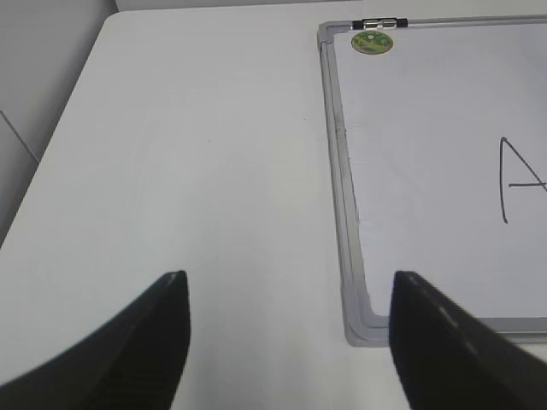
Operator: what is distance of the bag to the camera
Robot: Not found.
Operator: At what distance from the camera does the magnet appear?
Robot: 23.8 inches.
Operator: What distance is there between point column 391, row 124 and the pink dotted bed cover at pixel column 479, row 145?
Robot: Not in this picture.
